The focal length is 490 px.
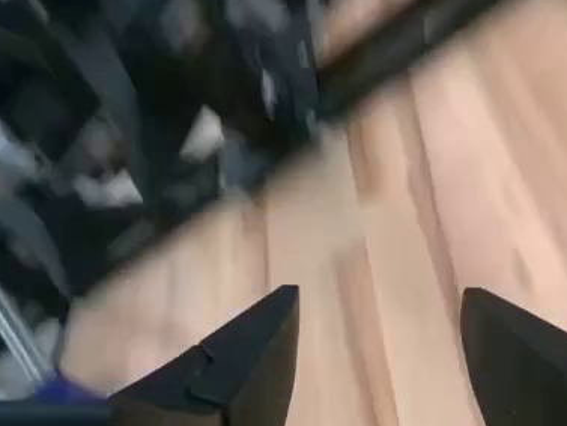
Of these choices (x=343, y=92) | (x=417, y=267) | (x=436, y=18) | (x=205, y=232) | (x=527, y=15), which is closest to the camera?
(x=417, y=267)

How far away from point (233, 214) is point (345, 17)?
0.680 feet

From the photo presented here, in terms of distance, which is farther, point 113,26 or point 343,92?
point 343,92

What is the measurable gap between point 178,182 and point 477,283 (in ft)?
1.153

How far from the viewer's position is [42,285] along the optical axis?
61.0 centimetres

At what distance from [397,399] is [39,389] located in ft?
1.143

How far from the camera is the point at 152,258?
20.75 inches

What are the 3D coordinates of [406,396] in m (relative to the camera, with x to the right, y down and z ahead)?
(0.066, 0.098, 0.252)

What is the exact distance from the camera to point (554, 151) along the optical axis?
0.253m

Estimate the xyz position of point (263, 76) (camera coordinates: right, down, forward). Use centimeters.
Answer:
(-1.5, -11.5, 41.8)

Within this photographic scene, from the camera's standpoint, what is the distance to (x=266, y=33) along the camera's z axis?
1.403ft

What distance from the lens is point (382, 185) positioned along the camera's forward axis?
0.336 m

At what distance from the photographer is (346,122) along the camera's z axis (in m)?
0.397

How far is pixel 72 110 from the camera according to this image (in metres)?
0.268

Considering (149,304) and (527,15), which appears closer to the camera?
(527,15)

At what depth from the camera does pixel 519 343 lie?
0.073m

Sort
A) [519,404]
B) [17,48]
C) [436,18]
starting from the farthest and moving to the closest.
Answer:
[436,18]
[17,48]
[519,404]

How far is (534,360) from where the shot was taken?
2.73 inches

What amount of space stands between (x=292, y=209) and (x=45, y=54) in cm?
20.4

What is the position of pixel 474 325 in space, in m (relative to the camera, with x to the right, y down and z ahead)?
(0.038, 0.023, 0.093)

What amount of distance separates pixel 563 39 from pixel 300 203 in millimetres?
217

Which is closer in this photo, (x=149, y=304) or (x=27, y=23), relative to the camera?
(x=27, y=23)

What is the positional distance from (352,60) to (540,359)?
1.230 ft
